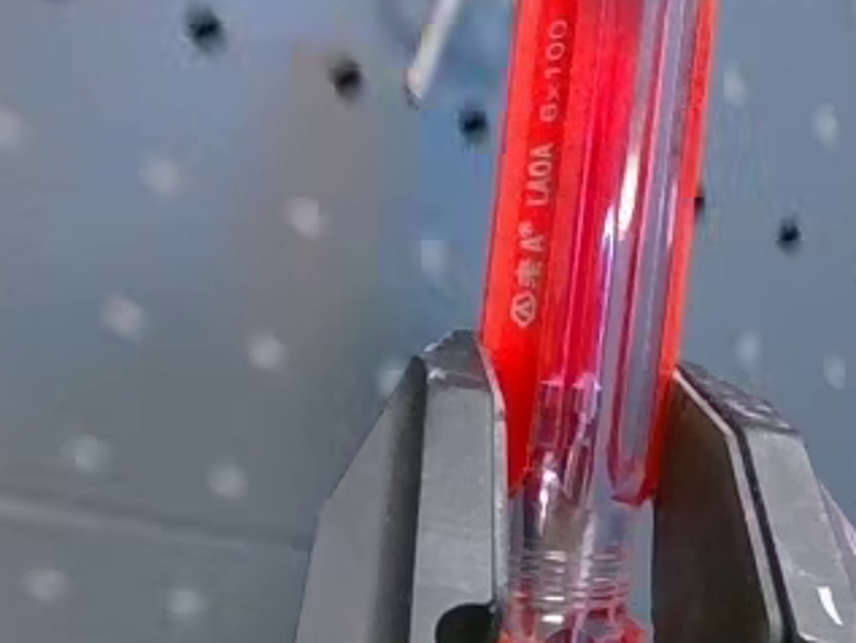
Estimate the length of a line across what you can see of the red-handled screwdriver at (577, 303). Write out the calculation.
Physical span ≈ 3.3 cm
Edge pixels: (486, 294), (682, 315)
Span in the image = √((682 − 486)² + (315 − 294)²) = 197 px
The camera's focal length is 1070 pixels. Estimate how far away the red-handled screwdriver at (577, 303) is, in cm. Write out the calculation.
Depth = focal length × physical span ÷ span in the image = 1070 × 3.3 ÷ 197 = 17.9 cm
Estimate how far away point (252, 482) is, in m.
0.189
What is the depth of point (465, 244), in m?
0.194
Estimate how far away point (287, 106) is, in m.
0.179
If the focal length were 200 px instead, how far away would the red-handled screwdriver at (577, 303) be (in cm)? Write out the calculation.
Depth = focal length × physical span ÷ span in the image = 200 × 3.3 ÷ 197 = 3.4 cm
